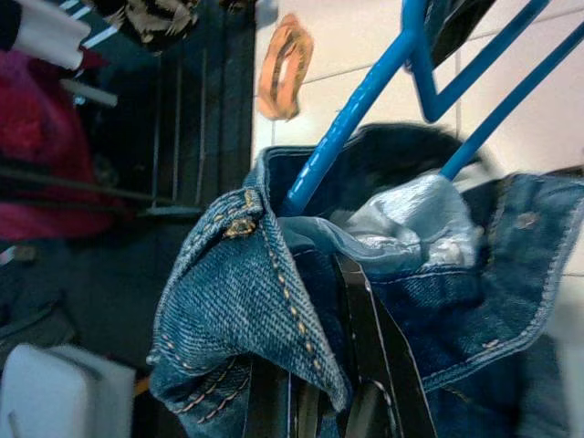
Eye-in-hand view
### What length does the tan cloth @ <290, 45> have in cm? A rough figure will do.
~33 cm

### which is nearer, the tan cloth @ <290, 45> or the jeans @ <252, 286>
the jeans

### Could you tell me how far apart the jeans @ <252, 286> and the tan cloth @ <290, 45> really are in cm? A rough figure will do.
~123 cm

